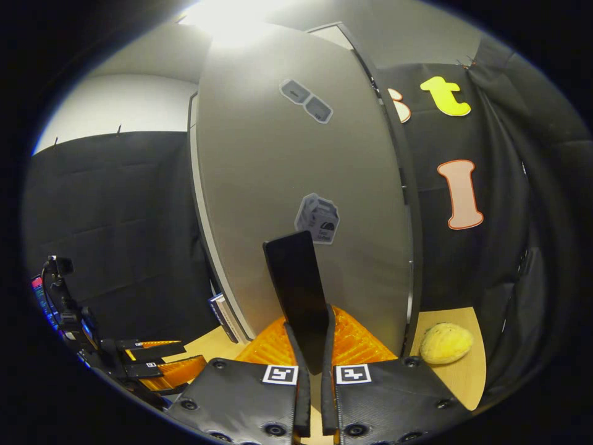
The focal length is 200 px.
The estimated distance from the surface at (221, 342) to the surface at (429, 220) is 1.143 m.
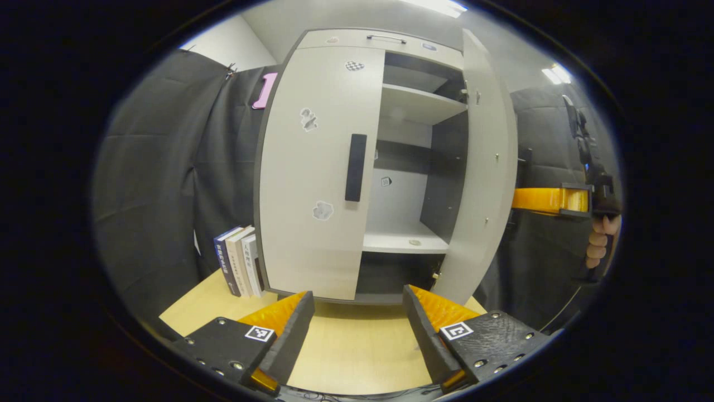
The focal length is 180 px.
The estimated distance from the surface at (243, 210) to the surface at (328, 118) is 0.830 m.
